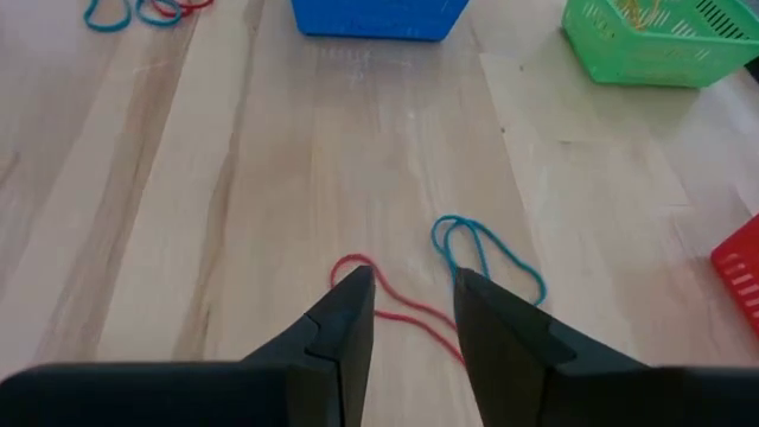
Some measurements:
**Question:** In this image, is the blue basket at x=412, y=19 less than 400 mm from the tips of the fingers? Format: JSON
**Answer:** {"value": true}

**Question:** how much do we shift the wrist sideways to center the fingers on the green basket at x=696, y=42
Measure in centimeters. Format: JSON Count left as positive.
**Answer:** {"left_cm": -23.7}

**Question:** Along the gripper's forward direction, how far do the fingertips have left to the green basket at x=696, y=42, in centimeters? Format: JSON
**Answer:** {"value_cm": 23.3}

